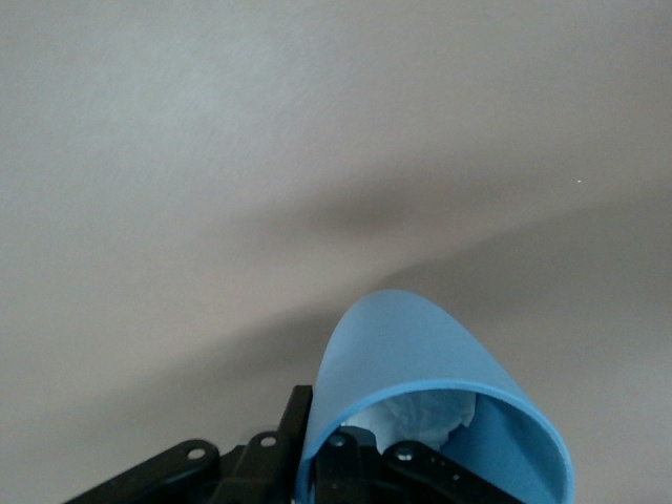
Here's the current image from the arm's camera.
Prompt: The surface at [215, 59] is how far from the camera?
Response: 21.7 centimetres

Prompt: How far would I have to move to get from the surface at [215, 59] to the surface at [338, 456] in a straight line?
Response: 20.4 centimetres

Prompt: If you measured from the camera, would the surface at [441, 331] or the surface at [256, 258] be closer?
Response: The surface at [441, 331]

